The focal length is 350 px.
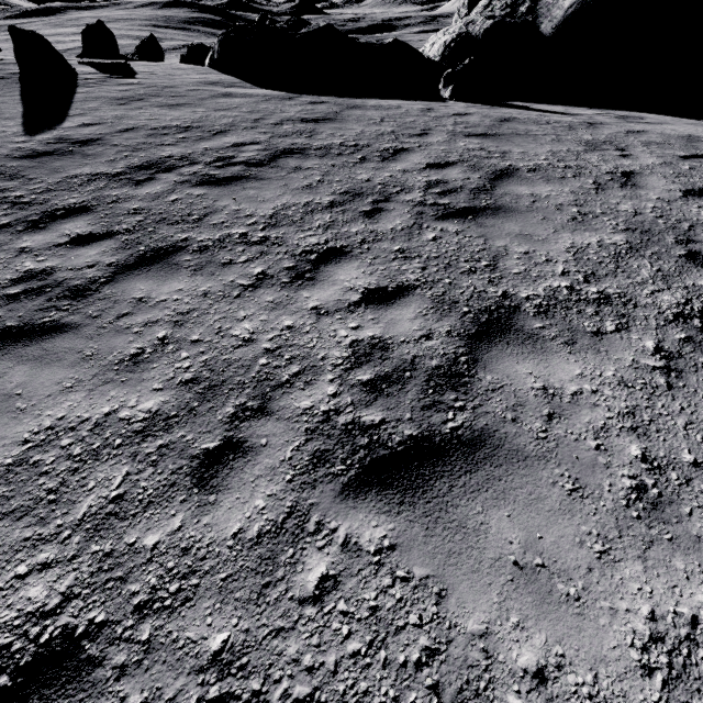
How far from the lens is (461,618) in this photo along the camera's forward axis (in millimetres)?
1884

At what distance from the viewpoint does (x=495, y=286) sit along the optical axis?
3949 mm

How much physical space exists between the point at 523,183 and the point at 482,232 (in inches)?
78.2

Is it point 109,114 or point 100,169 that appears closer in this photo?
point 100,169

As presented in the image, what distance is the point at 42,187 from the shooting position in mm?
5961

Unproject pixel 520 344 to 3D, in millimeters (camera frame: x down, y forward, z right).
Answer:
(-67, 3316, 1591)

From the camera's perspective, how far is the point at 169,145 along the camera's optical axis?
7379 mm

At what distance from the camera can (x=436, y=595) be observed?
1.96 meters

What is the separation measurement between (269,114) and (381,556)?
1046 centimetres

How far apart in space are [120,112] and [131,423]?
399 inches

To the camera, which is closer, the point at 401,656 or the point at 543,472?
the point at 401,656

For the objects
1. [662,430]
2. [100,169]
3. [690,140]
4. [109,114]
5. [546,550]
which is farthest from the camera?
[109,114]

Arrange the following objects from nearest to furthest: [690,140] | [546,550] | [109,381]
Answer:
[546,550] < [109,381] < [690,140]

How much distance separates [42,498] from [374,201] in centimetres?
517

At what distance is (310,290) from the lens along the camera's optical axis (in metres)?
3.92

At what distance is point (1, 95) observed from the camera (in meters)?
10.2

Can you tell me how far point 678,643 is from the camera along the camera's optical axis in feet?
5.91

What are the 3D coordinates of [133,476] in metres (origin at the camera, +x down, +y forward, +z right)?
(0.87, 2.46, -1.53)

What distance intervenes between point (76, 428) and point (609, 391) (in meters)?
4.29

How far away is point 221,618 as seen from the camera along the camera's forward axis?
1.90 m

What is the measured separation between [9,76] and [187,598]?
717 inches

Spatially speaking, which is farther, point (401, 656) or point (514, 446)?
point (514, 446)

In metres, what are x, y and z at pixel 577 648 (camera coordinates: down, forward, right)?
(1.52, 1.79, 1.15)
